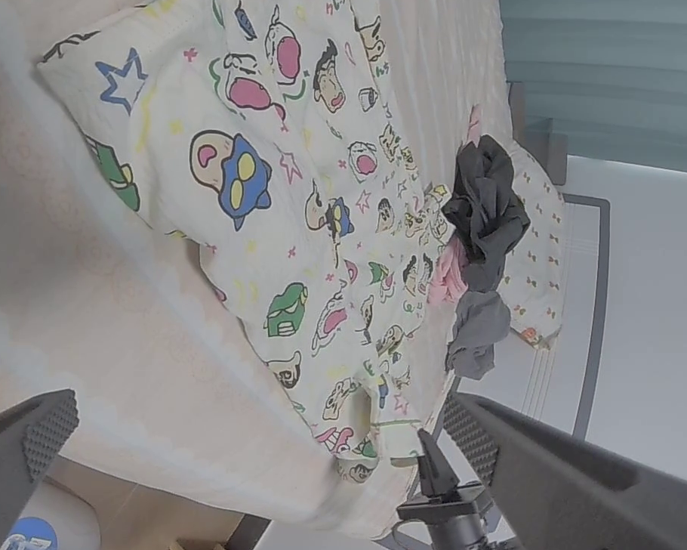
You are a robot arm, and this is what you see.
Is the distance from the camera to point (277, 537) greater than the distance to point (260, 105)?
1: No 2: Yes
2

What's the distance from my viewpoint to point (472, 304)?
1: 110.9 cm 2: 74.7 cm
1

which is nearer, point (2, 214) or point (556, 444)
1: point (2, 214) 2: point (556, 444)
2

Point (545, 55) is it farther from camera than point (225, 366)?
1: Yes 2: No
1

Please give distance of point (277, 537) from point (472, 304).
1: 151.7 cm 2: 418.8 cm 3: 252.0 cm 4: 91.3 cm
4

